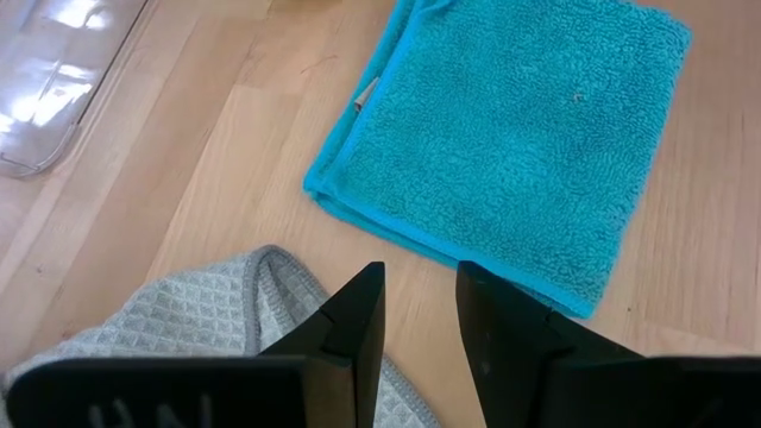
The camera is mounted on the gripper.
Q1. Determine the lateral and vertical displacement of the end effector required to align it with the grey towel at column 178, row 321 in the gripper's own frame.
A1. Left: 4.1 inches and down: 1.9 inches.

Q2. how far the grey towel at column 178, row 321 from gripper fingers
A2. 4.9 inches.

